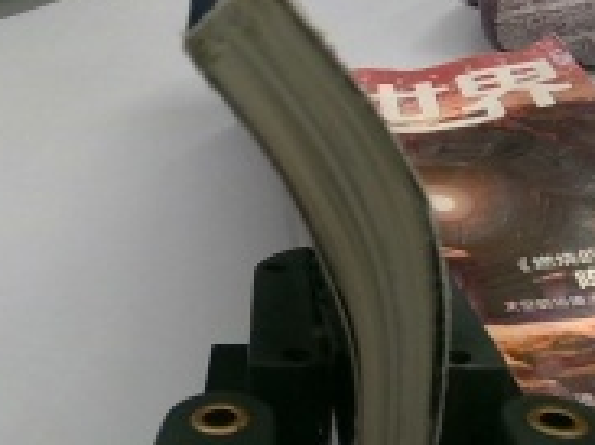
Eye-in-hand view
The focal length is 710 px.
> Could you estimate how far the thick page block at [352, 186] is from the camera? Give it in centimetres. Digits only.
6.4
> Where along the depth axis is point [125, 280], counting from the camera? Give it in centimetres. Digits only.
21.9
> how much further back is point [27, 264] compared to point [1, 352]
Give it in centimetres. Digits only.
3.4
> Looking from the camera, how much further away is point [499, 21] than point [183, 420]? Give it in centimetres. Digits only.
25.9
